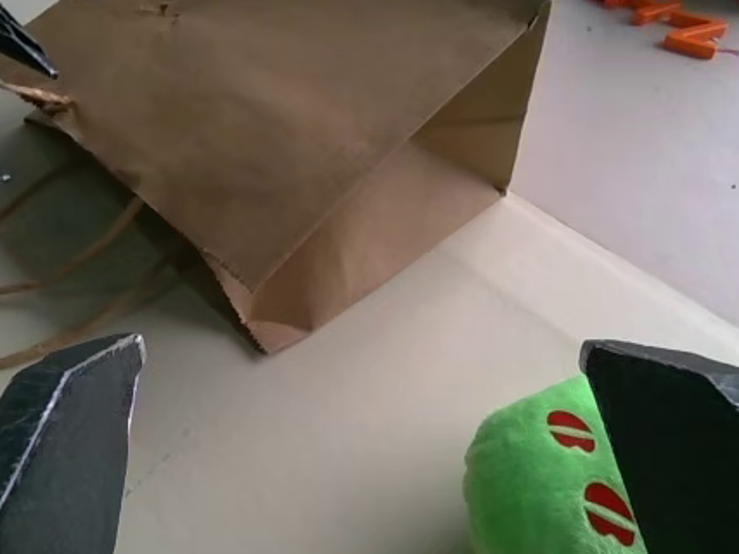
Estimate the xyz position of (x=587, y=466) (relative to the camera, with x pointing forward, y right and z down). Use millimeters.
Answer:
(187, 58, 51)

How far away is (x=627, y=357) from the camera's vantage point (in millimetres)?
95

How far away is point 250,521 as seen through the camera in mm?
223

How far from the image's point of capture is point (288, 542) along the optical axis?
0.22m

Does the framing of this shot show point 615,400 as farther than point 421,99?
No

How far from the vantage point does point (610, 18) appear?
19.16 inches

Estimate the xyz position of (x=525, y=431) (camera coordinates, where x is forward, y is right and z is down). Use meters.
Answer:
(0.196, 0.043, 0.044)

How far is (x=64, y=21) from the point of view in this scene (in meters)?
0.33

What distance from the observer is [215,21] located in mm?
307

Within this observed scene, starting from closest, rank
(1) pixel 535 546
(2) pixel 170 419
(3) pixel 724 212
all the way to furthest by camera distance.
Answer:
(1) pixel 535 546 < (2) pixel 170 419 < (3) pixel 724 212

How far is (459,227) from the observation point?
328 mm

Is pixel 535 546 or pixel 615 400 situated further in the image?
pixel 535 546

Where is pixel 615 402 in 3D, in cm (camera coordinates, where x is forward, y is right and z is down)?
(9.9, 3.4, 1.8)

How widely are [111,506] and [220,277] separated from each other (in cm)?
19.0

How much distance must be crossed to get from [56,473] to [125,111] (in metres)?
0.25

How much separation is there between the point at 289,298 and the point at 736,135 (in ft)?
0.93

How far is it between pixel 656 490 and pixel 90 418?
0.07m

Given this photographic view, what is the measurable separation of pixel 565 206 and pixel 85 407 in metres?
0.30

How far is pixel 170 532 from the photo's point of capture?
0.22 m

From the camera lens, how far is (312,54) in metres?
0.28

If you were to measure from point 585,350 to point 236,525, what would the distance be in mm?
154

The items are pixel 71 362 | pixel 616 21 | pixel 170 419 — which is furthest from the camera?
pixel 616 21

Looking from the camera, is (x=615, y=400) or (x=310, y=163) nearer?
(x=615, y=400)
